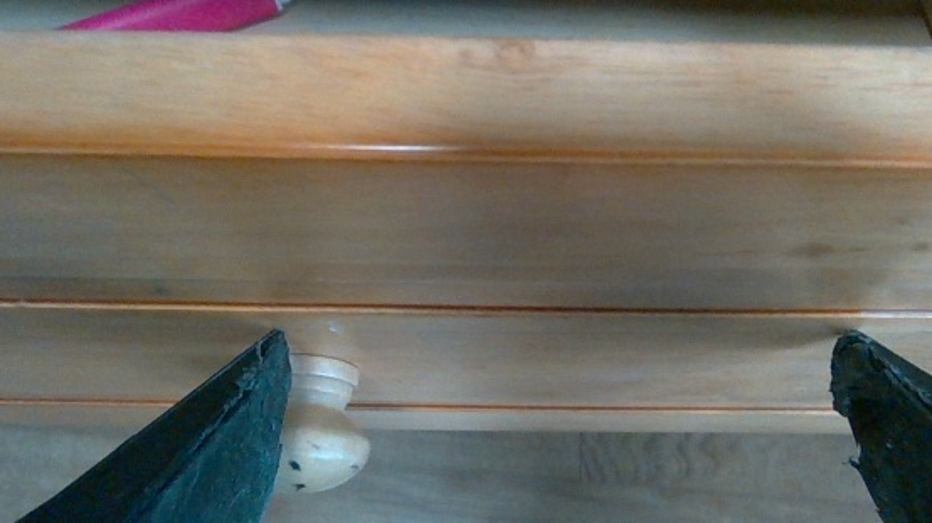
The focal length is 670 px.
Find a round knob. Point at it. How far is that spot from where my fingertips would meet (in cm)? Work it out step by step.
Where the fingertips would meet: pixel (547, 347), depth ≈ 10.0 cm
Round knob: pixel (318, 426), depth ≈ 10.2 cm
Ahead = object depth - fingertip depth = 10.2 - 10.0 = 0.2 cm
Right of the fingertips ≈ -3.5 cm
Down from the fingertips ≈ 1.3 cm
Total distance = sqrt(ahead^2 + right^2 + down^2) = sqrt(0.2^2 + (-3.5)^2 + 1.3^2) = 3.7 cm
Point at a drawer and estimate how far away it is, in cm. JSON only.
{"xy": [497, 206], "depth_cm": 6.7}
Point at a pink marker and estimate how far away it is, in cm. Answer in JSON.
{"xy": [185, 2], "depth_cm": 19.5}
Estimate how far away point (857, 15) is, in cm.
20.7
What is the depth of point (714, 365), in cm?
11.1
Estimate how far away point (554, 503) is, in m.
0.409
